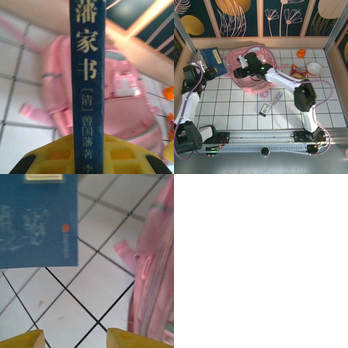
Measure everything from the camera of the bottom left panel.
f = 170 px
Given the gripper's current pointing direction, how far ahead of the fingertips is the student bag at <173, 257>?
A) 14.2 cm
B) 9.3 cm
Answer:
A)
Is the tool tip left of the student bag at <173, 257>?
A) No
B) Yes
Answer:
B)
